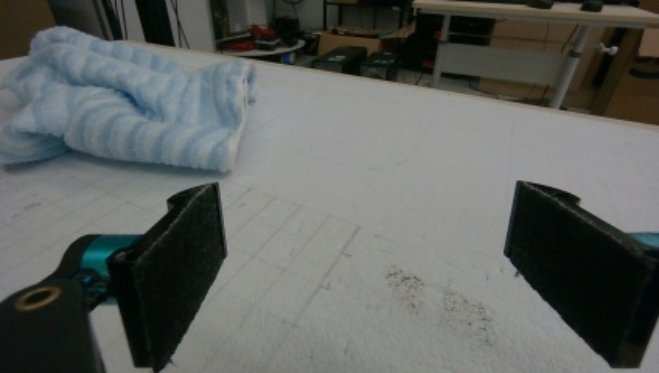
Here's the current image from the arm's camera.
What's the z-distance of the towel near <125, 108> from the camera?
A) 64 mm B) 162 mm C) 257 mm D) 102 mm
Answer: C
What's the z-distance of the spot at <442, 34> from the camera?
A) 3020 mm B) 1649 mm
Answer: B
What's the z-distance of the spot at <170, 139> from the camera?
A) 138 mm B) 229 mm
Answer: B
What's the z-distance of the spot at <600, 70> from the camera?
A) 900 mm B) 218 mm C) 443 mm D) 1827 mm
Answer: D
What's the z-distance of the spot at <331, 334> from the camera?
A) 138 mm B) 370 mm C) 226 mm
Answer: A
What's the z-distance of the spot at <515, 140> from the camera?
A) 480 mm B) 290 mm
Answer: B
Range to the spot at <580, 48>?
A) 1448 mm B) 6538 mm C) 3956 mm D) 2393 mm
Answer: A
